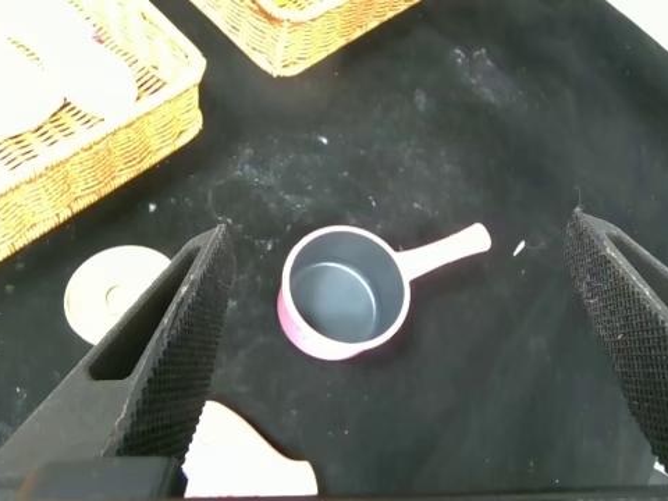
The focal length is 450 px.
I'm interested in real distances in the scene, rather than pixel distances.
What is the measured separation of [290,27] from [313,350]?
0.880 ft

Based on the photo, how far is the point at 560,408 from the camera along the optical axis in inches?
14.07

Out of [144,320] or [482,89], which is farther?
[482,89]

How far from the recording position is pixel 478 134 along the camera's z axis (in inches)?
18.31

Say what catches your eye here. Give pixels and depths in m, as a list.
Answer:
- pink pot (343, 291): 0.355 m

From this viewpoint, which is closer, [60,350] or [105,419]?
[105,419]

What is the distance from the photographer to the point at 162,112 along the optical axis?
1.058 feet

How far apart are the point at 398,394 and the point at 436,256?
106 mm

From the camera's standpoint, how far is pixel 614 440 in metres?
0.36

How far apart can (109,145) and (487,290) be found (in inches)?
12.34

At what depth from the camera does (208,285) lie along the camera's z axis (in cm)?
10.3

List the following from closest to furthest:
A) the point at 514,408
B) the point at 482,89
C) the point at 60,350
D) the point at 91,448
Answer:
the point at 91,448 < the point at 60,350 < the point at 514,408 < the point at 482,89

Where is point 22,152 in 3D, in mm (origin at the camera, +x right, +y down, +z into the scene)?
(-220, -70, 332)

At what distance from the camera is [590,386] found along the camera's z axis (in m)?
0.37

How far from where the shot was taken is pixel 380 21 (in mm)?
494

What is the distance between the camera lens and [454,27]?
0.53 m

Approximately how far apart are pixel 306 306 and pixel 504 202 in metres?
0.23

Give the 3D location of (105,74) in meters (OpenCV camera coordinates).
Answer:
(-0.176, -0.136, 0.357)
